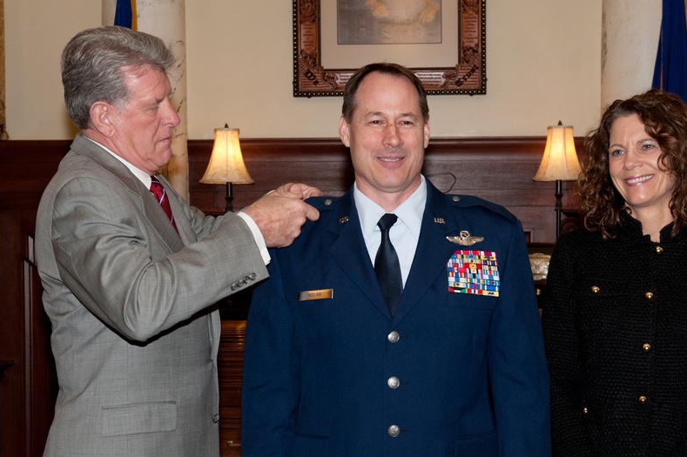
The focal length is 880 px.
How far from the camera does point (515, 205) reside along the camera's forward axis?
235 inches

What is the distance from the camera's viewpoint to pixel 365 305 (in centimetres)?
214

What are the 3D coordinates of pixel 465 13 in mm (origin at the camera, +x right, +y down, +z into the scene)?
(843, -1486, 6117)

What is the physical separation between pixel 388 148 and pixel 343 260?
302 millimetres

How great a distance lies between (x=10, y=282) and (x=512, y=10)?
387cm

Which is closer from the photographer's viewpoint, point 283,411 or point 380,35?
point 283,411

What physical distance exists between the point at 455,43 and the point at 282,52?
1.22m

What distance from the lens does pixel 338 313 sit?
2.15 meters

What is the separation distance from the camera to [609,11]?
18.8 ft

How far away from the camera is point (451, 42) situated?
6143 millimetres

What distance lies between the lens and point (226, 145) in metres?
5.58

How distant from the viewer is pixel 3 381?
590 centimetres

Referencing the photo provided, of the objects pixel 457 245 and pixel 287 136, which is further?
pixel 287 136

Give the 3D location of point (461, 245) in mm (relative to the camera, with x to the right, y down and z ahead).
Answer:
(295, 44, 2207)

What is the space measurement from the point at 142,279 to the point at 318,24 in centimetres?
445

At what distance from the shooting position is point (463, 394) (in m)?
2.11

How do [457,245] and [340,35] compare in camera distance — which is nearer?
[457,245]

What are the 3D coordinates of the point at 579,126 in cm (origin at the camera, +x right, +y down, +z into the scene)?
(164, -71, 612)

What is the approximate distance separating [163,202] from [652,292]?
135cm

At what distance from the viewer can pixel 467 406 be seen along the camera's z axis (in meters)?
2.12

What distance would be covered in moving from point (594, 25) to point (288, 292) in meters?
4.62
